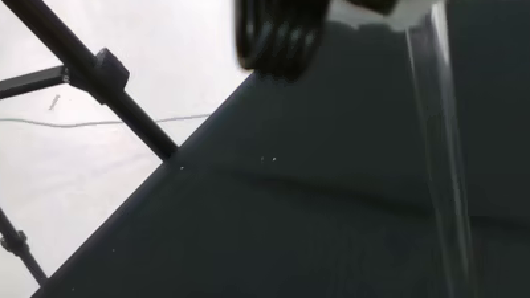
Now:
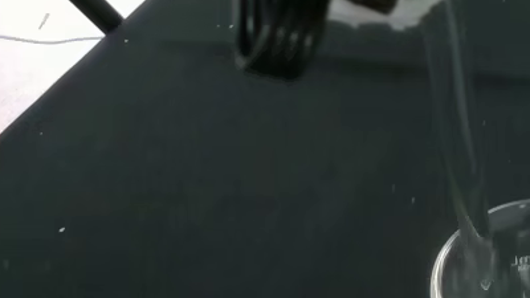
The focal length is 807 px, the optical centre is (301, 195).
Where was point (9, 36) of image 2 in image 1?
[22, 116]
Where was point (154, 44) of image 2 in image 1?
[208, 172]
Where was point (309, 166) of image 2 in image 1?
[349, 291]
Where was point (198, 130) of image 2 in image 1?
[252, 254]
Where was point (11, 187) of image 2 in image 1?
out of view
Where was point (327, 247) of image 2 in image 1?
out of view
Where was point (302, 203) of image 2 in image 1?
out of view
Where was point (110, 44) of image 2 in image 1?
[169, 170]
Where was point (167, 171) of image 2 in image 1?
[228, 290]
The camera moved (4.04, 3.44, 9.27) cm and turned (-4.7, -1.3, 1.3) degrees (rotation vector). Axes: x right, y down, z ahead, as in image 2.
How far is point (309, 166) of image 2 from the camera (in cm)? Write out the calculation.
Match in image 1: (349, 291)
Lens distortion: small
With the camera's turn undone = (349, 291) rotated by (4.7, 1.3, -1.3) degrees = (368, 223)
Shift in x = 368 − 309 = 59 px
Pixels from centre = 368 − 301 = 67 px
Depth = (focal length × move right − pixels from centre × move ahead) / shift = (807 × 4.04 − 67 × 9.27) / 59 = (3260.28 − 621.09) / 59 = 2639.19 / 59 = 44.7 cm
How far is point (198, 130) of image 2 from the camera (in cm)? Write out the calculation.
Match in image 1: (252, 254)
Lens distortion: small
With the camera's turn undone = (252, 254) rotated by (4.7, 1.3, -1.3) degrees = (271, 189)
Shift in x = 271 − 198 = 73 px
Pixels from centre = 271 − 301 = -30 px
Depth = (focal length × move right − pixels from centre × move ahead) / shift = (807 × 4.04 − (-30) × 9.27) / 73 = (3260.28 − (-278.1)) / 73 = 3538.38 / 73 = 48.5 cm
